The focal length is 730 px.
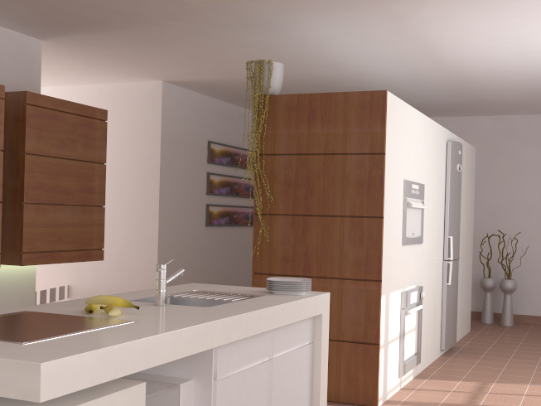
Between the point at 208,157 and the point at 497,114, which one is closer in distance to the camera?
the point at 208,157

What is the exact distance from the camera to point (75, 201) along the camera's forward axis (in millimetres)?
5581

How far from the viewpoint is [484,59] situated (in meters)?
5.88

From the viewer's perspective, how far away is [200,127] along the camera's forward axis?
8008mm

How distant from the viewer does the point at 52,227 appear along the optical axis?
5.35 meters

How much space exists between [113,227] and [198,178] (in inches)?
42.4

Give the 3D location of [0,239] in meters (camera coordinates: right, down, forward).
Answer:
(-1.78, 0.24, 4.90)

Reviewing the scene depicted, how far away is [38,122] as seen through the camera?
521cm

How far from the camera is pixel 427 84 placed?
702 centimetres

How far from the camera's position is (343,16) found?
189 inches

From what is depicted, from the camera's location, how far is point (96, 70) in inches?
272

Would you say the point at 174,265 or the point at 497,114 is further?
the point at 497,114

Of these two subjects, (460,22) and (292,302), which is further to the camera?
(460,22)

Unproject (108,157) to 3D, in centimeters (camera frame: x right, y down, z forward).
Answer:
(-164, -47, 756)

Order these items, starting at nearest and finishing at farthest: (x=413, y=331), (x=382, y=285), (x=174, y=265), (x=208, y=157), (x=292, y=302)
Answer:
1. (x=292, y=302)
2. (x=382, y=285)
3. (x=413, y=331)
4. (x=174, y=265)
5. (x=208, y=157)

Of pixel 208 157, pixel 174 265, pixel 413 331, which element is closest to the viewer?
pixel 413 331

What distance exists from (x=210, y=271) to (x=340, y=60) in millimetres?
3164

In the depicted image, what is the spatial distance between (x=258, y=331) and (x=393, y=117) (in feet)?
7.31

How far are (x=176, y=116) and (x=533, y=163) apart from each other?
4.27 m

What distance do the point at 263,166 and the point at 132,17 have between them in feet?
4.39

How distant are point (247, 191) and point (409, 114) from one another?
413 centimetres

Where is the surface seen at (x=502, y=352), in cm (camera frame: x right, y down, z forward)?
(213, 137, 665)

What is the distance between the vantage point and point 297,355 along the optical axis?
3508 mm
